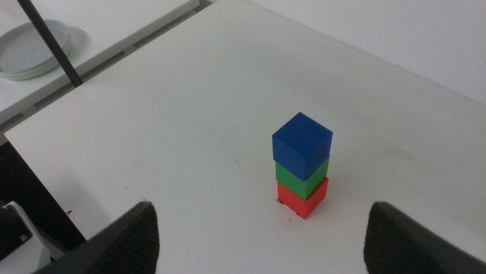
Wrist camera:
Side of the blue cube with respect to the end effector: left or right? right
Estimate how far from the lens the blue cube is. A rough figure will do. 15 inches
